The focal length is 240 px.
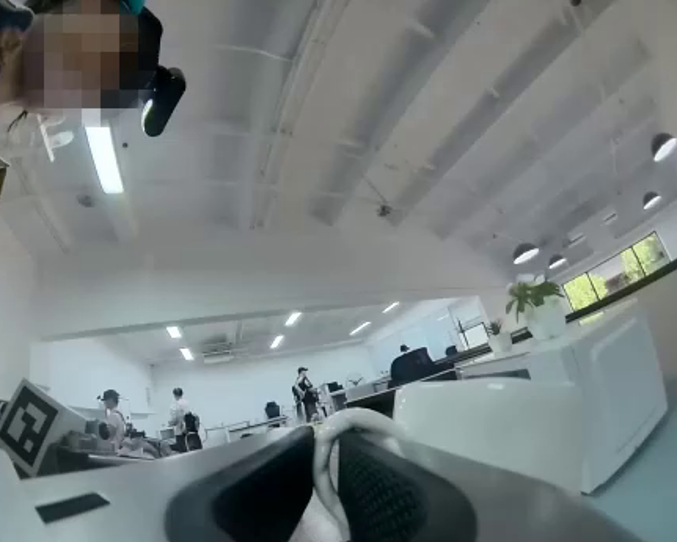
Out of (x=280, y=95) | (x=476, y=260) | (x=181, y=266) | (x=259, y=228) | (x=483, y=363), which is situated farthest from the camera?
(x=476, y=260)

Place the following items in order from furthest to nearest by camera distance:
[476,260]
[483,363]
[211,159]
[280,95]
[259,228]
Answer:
1. [476,260]
2. [259,228]
3. [211,159]
4. [280,95]
5. [483,363]

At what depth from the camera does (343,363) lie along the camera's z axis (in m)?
5.45

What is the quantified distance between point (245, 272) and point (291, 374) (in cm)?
347.7

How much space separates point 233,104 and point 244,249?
1843 millimetres

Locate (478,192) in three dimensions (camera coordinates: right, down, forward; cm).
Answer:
(261.1, -154.9, 412.2)

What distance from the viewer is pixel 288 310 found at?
3.18 meters

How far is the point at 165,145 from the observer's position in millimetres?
2019

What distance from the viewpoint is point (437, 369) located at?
4.398ft

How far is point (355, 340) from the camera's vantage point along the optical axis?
5.55 meters

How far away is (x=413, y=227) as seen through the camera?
4768 mm

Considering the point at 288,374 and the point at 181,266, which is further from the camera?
the point at 288,374

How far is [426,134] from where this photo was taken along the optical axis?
9.889ft

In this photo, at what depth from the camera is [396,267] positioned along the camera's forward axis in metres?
4.25

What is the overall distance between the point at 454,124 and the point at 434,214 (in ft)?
5.98

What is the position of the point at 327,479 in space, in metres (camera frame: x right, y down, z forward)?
(-0.005, 0.094, 0.082)

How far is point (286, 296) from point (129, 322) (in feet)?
6.73

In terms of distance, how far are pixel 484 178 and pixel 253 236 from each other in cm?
401.0

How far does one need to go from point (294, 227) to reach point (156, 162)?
2.10m

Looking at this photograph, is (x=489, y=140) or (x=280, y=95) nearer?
(x=280, y=95)

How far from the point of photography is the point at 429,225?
4812mm

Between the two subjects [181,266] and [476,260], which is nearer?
[181,266]

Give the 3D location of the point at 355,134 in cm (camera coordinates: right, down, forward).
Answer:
(21.3, -167.6, 277.5)
